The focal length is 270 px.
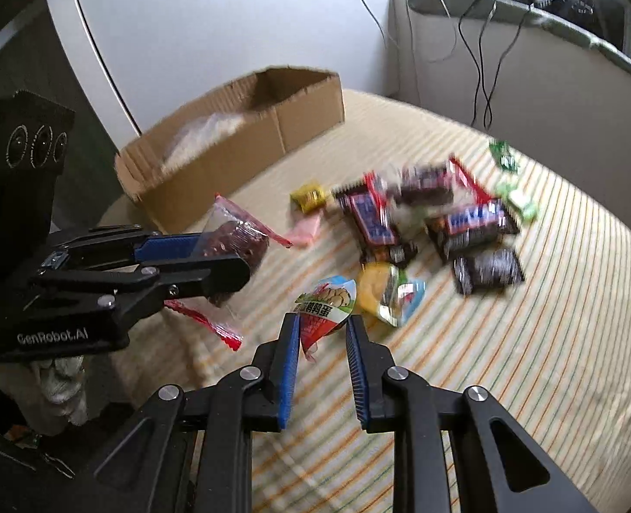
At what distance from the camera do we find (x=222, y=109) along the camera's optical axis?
33.5cm

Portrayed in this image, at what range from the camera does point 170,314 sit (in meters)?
0.182

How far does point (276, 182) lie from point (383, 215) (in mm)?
121

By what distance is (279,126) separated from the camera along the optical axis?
0.782 feet

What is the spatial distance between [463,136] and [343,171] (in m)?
0.154

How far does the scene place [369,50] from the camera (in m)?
0.470

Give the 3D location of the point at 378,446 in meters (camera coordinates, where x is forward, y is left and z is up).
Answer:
(0.113, -0.033, -0.101)

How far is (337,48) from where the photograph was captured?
0.423 metres

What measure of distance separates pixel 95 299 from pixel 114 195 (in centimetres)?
38.0

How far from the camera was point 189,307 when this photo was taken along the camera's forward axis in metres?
0.130

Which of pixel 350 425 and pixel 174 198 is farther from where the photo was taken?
pixel 174 198

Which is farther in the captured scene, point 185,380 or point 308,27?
point 308,27

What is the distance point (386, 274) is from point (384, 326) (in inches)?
1.24

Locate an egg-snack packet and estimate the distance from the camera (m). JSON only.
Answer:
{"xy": [325, 308], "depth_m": 0.113}

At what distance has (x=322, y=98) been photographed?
252mm

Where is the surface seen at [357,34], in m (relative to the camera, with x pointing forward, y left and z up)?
(0.423, -0.089, 0.478)

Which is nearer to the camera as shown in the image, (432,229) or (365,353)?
(365,353)

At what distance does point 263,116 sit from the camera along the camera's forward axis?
21.6 centimetres
